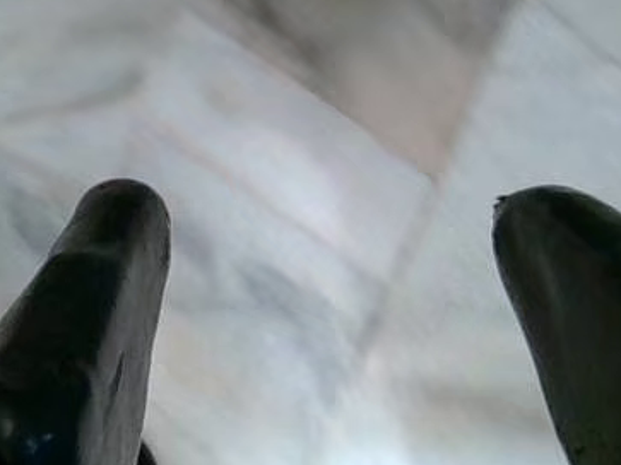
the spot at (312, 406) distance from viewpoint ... 25 inches
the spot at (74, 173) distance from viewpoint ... 25 inches
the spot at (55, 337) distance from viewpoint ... 2 inches
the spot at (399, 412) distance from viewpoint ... 26 inches
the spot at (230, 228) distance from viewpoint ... 26 inches
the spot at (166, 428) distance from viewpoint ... 25 inches
